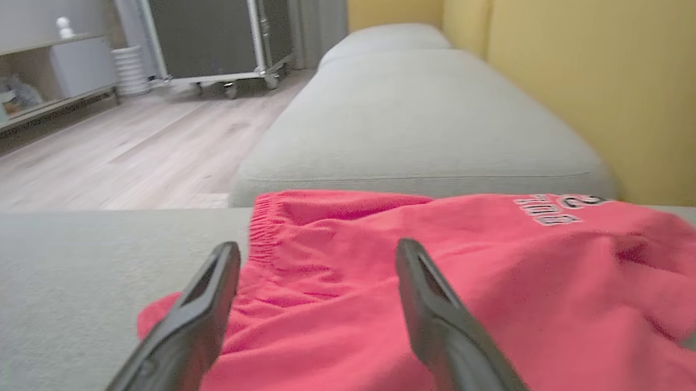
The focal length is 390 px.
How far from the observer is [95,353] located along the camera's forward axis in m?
0.211

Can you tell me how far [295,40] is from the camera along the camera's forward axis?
3342 mm

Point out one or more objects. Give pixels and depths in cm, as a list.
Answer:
- garment [515,300]: 19.1 cm
- yellow backrest [633,50]: 56.2 cm

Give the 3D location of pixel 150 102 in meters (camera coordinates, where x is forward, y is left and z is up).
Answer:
(2.693, 1.412, 0.664)

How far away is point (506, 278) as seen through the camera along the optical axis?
19.2 centimetres

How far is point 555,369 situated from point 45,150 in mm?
2383

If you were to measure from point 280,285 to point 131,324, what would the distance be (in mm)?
103

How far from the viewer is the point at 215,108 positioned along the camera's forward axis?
7.785 feet

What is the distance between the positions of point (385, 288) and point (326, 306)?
0.031 m

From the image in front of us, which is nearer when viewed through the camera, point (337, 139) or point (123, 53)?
point (337, 139)

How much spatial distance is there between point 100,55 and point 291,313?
2.979 metres

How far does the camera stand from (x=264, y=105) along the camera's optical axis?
92.33 inches

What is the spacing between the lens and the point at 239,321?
0.187 m

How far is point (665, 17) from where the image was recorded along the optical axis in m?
0.499

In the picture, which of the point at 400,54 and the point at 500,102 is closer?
the point at 500,102

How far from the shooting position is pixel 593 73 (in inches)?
26.17

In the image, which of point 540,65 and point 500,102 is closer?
point 500,102

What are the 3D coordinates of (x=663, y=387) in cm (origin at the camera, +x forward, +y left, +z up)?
(17.3, -14.0, -8.5)
